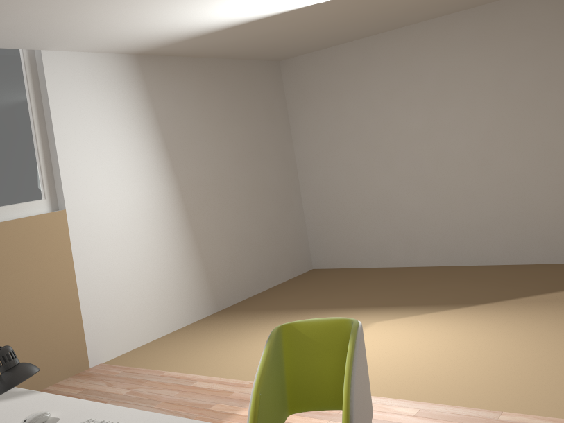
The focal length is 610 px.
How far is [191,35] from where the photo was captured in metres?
5.22

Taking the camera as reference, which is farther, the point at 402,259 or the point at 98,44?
the point at 402,259

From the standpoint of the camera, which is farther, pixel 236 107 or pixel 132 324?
pixel 236 107

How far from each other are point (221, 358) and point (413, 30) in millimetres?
3921

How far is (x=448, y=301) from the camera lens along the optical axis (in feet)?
17.5

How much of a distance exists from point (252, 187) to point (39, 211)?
2.57 meters

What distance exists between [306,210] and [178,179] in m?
2.12

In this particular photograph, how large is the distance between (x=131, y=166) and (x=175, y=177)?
54 cm

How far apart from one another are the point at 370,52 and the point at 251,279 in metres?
2.86

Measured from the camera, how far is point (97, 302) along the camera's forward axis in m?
5.23

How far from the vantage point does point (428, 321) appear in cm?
489

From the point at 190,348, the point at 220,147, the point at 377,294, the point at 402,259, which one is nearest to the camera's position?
the point at 190,348

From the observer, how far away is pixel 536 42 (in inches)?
225

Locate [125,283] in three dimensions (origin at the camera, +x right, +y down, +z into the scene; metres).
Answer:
(-1.37, 0.62, 5.46)

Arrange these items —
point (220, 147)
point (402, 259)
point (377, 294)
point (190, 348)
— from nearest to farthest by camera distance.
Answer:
point (190, 348)
point (377, 294)
point (220, 147)
point (402, 259)

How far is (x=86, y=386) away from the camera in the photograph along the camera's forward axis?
15.4 ft

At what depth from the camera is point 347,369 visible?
212 centimetres

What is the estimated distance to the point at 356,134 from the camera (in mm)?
7038

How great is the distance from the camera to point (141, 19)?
174 inches

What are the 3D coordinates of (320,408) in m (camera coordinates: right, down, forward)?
(0.14, 0.73, 2.39)

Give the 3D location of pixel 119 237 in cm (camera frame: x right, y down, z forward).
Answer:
(-143, 22, 544)

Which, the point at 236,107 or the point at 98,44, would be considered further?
the point at 236,107

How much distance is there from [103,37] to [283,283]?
3.54 m
